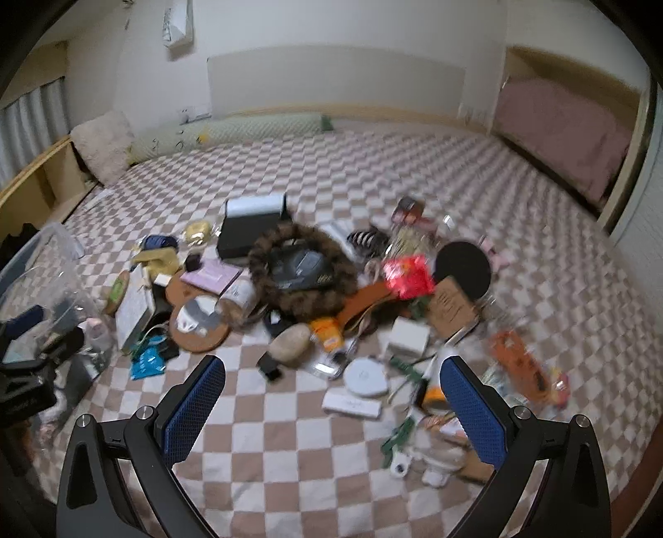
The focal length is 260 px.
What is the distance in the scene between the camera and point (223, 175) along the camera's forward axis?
0.681 metres

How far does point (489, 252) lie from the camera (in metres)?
0.453

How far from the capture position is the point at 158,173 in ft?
2.373

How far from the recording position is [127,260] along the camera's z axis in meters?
0.451

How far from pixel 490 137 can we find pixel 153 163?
1.593 m

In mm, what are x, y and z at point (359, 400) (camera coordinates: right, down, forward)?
(31, 136, 278)

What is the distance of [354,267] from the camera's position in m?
0.368

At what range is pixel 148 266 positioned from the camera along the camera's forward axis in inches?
15.46

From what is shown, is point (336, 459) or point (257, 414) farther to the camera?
point (257, 414)

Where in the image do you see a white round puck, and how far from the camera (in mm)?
(366, 376), 299 mm

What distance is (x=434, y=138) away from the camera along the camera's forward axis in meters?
0.896

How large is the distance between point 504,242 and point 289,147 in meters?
0.746

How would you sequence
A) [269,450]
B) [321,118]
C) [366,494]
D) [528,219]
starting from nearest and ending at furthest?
[366,494] → [269,450] → [528,219] → [321,118]

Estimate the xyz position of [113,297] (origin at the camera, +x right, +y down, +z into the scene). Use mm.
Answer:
(-427, 25, 360)

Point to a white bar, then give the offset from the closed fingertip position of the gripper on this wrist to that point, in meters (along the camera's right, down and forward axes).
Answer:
(352, 404), offset (0.021, 0.105, 0.148)

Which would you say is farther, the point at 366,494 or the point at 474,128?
the point at 474,128

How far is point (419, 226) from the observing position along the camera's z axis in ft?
1.380

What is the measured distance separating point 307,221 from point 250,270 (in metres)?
0.210

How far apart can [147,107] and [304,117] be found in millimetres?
766
